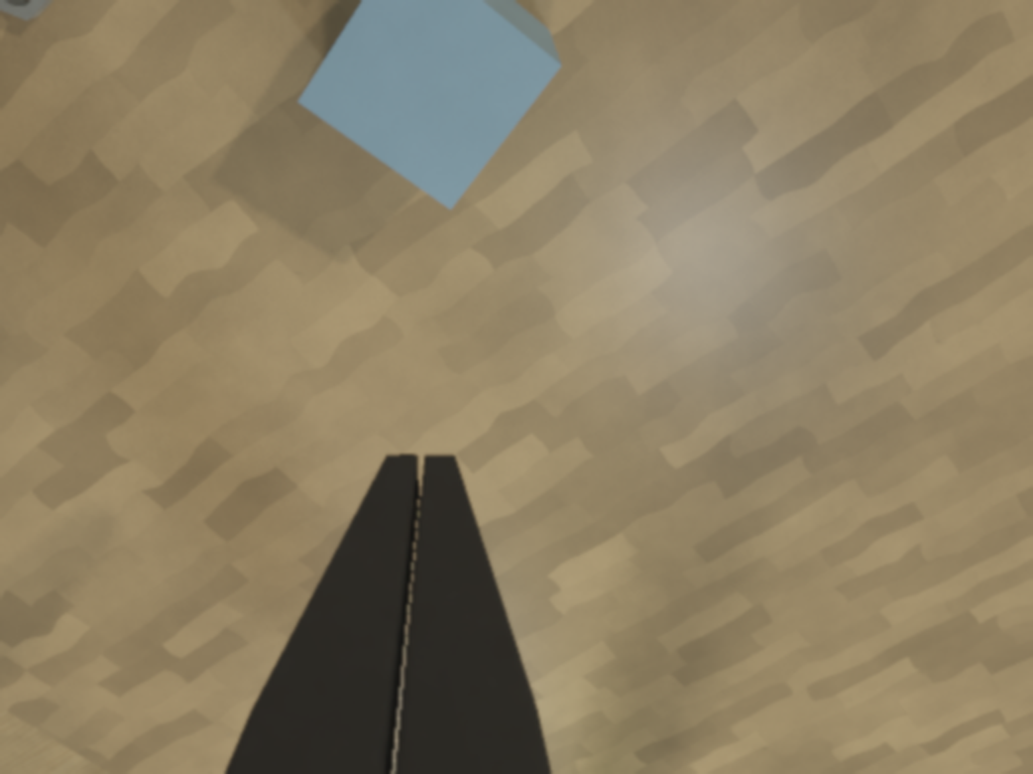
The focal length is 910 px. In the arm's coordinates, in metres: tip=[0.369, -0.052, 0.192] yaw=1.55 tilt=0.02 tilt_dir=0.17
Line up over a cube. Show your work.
Cube: at (434, 85)
Spot straight below the gripper: (448, 176)
Gap right in the image ≈ -0.002 m
Gap up in the image ≈ 0.042 m
Image right, in the arm's axes = (cos(yaw), sin(yaw)) = (cos(1.55), sin(1.55)) = (0.021, 1.000)
Image up, in the arm's axes = (-sin(yaw), cos(yaw)) = (-1.000, 0.021)
Move = gap right × image right + gap up × image up = -0.002 × (0.021, 1.000) + 0.042 × (-1.000, 0.021) = (-0.042, -0.001) m
New position = tip + move = (0.369, -0.052) + (-0.042, -0.001) = (0.327, -0.053) m
Distance to move = √((-0.042)² + (-0.001)²) = 0.042 m
Lined up before moving (within 0.02 m)? 0.042 ≥ 0.02, so no
